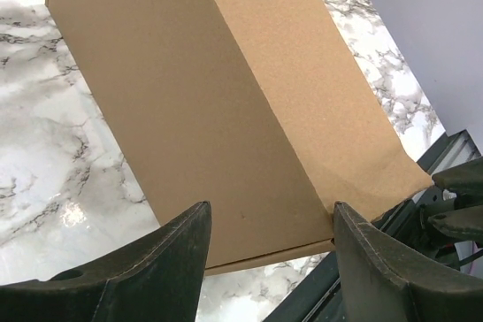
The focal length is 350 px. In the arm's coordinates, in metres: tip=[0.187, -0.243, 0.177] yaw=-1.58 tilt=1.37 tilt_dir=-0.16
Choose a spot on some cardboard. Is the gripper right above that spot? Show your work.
Cardboard: at (239, 104)
Spot straight below the gripper: (150, 266)
Offset right in the picture ≈ -0.017 m (measured in the arm's xy plane; from this camera angle, the point appears right of the landing spot)
Offset up in the picture ≈ 0.048 m
Picture right, in the arm's axes = (cos(yaw), sin(yaw)) = (cos(-1.58), sin(-1.58)) = (-0.009, -1.000)
Picture up, in the arm's axes = (-sin(yaw), cos(yaw)) = (1.000, -0.009)
Move = offset right * picture right + offset up * picture up = -0.017 * (-0.009, -1.000) + 0.048 * (1.000, -0.009) = (0.048, 0.017) m
Target = tip + move = (0.187, -0.243) + (0.048, 0.017) = (0.235, -0.226) m
Length of the move = sqrt(0.048^2 + 0.017^2) = 0.051 m
Lined up (within 0.02 m)? 0.051 >= 0.02, so no
